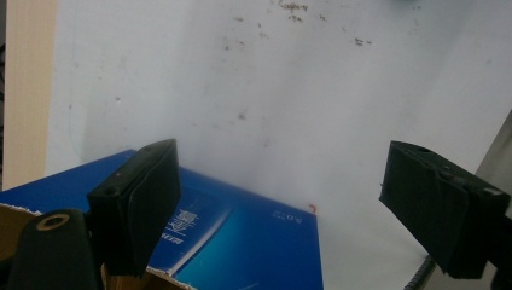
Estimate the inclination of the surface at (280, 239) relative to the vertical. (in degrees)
1
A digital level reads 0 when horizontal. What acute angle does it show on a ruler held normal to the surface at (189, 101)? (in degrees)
90
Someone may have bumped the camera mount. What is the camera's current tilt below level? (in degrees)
74
